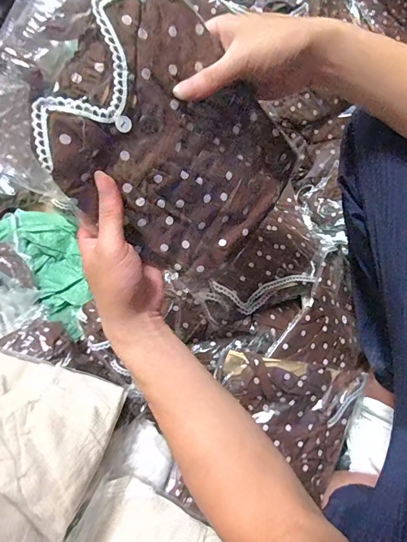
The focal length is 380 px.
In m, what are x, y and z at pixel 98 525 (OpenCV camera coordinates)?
(-0.129, 0.322, 0.494)

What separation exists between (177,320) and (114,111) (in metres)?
0.315

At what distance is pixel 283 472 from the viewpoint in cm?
34.7

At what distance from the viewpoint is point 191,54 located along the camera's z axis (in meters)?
0.333

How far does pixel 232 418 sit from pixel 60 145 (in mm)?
280

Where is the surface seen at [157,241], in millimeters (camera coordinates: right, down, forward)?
(-42, -29, 373)

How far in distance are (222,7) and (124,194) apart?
47.3cm

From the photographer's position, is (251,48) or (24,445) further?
(24,445)

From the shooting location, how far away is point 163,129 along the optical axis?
337 mm

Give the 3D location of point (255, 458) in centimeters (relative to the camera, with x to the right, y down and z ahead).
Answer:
(5.0, 17.3, 34.1)

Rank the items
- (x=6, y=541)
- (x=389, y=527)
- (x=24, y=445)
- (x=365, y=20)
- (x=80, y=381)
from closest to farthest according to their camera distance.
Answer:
(x=389, y=527) < (x=6, y=541) < (x=24, y=445) < (x=80, y=381) < (x=365, y=20)

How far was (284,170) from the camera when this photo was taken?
1.358 feet

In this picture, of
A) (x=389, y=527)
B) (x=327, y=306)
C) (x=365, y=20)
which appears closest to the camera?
(x=389, y=527)

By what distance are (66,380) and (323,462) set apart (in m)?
0.369

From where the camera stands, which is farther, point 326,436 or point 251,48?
point 326,436

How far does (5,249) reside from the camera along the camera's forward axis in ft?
2.278

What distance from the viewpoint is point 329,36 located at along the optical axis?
1.031ft

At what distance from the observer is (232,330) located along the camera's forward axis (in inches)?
21.62

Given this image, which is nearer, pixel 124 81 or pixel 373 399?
pixel 124 81

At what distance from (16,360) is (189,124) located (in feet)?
1.163

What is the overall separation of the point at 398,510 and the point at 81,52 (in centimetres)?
46.4

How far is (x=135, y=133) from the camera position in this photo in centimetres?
32.8

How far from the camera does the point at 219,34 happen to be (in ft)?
1.108
